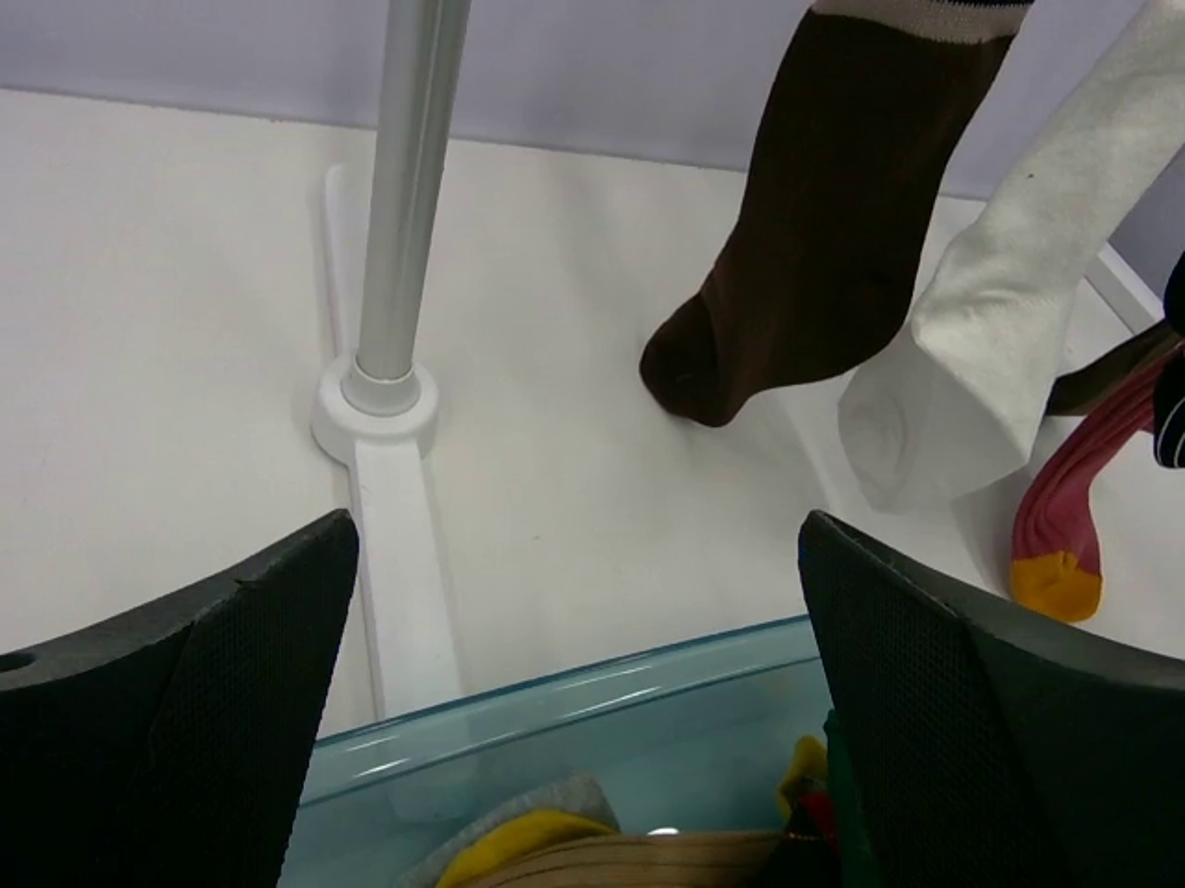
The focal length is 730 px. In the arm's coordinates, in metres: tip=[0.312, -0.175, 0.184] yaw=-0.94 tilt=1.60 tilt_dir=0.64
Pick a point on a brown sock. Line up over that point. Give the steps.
Brown sock: pixel (815, 202)
Going straight down, the gripper lands at: (516, 686)
Offset right in the image ≈ 0.095 m
Offset up in the image ≈ 0.174 m
Image right, in the arm's axes = (cos(yaw), sin(yaw)) = (cos(-0.94), sin(-0.94)) = (0.590, -0.808)
Image up, in the arm's axes = (-sin(yaw), cos(yaw)) = (0.808, 0.590)
Move = offset right × image right + offset up × image up = 0.095 × (0.590, -0.808) + 0.174 × (0.808, 0.590) = (0.197, 0.026) m
Goal = tip + move = (0.312, -0.175) + (0.197, 0.026) = (0.509, -0.149) m
Length of the move = √(0.197² + 0.026²) = 0.199 m
Already lined up (within 0.02 m)? 0.199 ≥ 0.02, so no
